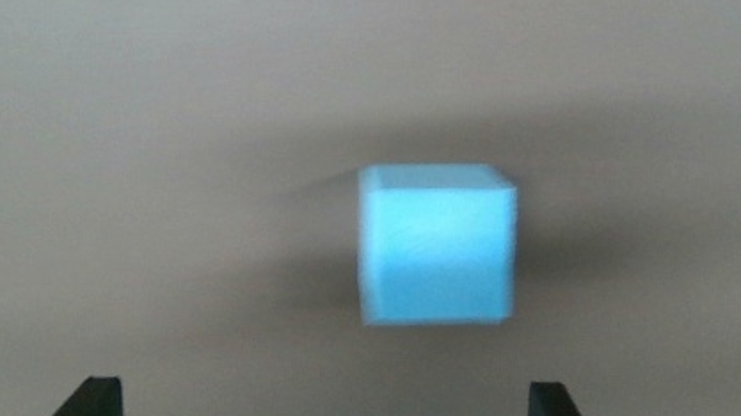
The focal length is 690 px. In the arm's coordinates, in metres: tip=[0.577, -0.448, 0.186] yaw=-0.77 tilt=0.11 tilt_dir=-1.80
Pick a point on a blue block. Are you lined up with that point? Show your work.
Blue block: pixel (434, 223)
Going straight down, the gripper lands at: (329, 186)
Offset right in the image: about 0.045 m
Offset up in the image: about -0.002 m
Image right, in the arm's axes = (cos(yaw), sin(yaw)) = (cos(-0.77), sin(-0.77)) = (0.718, -0.696)
Image up, in the arm's axes = (-sin(yaw), cos(yaw)) = (0.696, 0.718)
Move = offset right * image right + offset up * image up = 0.045 * (0.718, -0.696) + (-0.002) * (0.696, 0.718) = (0.031, -0.033) m
Goal = tip + move = (0.577, -0.448) + (0.031, -0.033) = (0.608, -0.481) m
Distance to move = sqrt(0.031^2 + (-0.033)^2) = 0.045 m
Lined up (within 0.02 m)? 0.045 >= 0.02, so no
